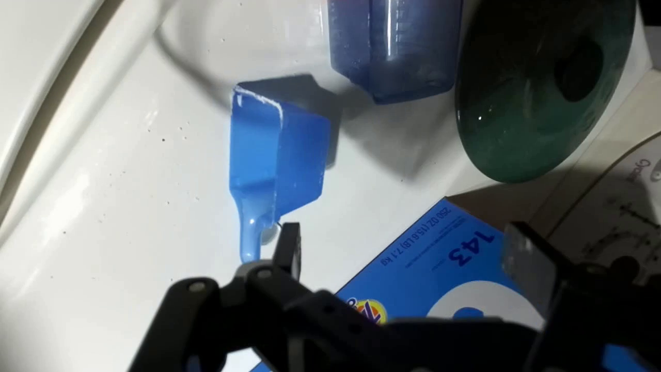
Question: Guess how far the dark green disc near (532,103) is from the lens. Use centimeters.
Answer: About 36.0 cm.

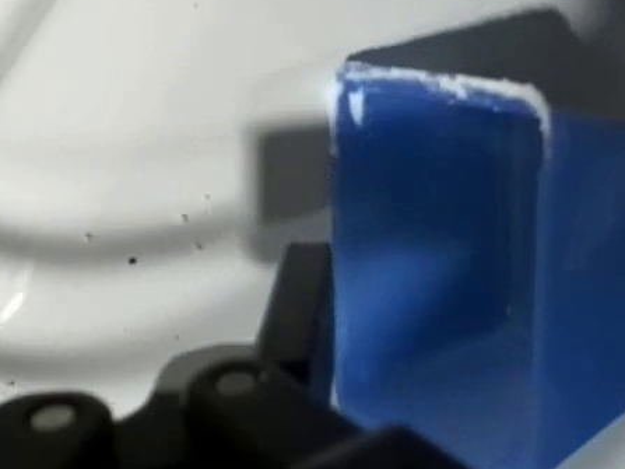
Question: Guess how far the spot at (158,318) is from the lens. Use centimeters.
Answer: About 21.0 cm.

